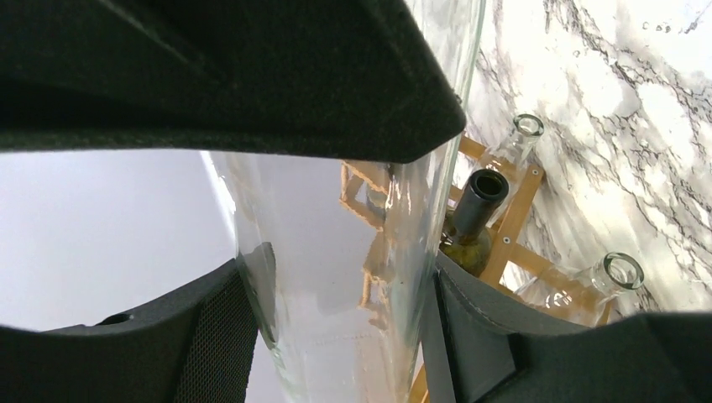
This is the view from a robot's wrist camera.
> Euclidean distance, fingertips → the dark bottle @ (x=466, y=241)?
200 millimeters
